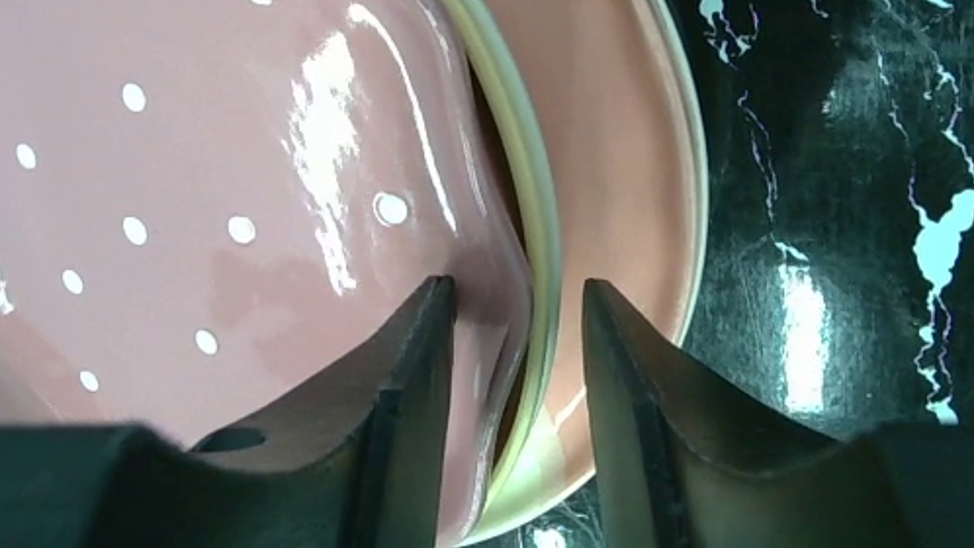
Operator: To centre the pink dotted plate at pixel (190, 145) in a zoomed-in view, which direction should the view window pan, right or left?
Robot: left
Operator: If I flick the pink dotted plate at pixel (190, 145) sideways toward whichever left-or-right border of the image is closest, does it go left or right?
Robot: left
